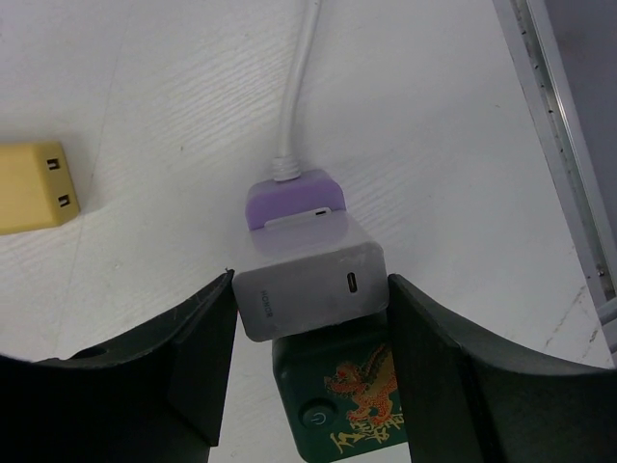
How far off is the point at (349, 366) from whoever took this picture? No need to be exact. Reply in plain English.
141 millimeters, roughly.
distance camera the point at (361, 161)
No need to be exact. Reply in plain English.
Depth: 211 millimeters.
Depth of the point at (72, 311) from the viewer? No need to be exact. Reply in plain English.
About 214 millimeters.
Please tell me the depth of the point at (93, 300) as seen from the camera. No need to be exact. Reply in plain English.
The depth is 214 millimeters.
